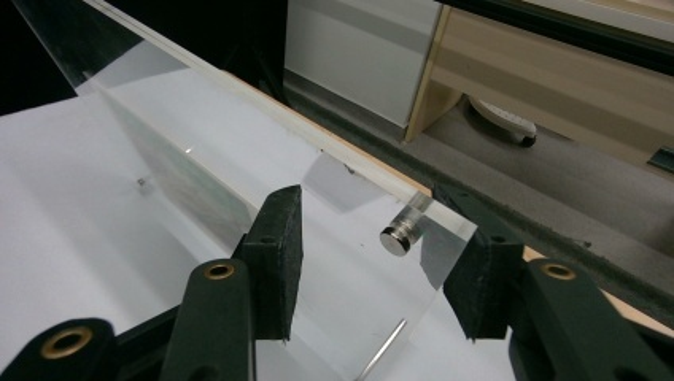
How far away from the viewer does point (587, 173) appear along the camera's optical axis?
159.5 cm

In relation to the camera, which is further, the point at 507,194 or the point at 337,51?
the point at 337,51

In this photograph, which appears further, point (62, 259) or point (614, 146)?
point (614, 146)

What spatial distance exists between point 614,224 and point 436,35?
3.370 ft

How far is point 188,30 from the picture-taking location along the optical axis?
1131 millimetres

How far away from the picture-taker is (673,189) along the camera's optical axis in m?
1.580

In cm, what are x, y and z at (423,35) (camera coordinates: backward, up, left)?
(-130.8, 58.7, -33.1)

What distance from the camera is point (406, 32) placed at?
52.96 inches

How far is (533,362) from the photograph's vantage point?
6.6 centimetres

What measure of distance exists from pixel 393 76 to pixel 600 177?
1.069 m

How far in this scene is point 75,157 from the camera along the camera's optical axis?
41.1 cm

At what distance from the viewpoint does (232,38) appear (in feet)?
4.216

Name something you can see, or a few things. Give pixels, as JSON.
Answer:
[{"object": "round metal stud", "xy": [401, 234]}]

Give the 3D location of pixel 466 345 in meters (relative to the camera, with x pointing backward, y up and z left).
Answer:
(-0.298, -0.135, -0.113)

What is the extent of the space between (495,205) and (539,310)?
143.3 centimetres

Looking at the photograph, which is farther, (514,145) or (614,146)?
(514,145)

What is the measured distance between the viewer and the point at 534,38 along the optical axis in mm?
1108

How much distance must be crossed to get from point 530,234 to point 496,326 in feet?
4.540
